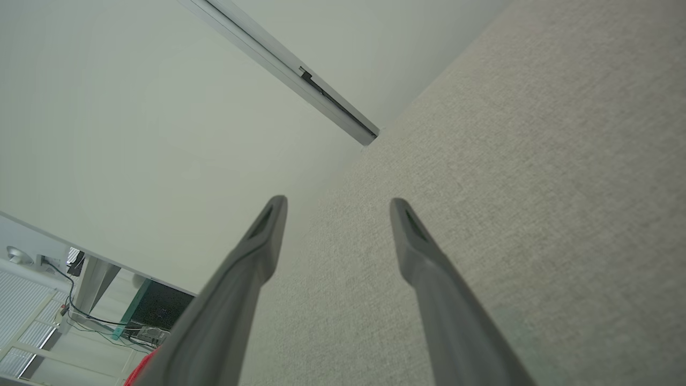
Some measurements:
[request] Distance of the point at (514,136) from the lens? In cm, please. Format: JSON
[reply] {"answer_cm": 19.5}
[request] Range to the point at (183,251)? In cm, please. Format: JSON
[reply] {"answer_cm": 97.0}
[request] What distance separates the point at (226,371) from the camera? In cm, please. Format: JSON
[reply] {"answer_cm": 5.6}
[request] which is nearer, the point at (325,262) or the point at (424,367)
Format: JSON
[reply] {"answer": "point at (424,367)"}
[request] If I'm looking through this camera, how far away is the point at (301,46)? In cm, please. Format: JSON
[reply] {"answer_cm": 58.6}
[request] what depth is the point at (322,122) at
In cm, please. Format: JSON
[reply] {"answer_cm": 69.4}
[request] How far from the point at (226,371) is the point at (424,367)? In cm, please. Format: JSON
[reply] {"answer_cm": 14.3}
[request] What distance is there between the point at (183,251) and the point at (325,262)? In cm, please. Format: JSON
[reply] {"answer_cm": 88.7}
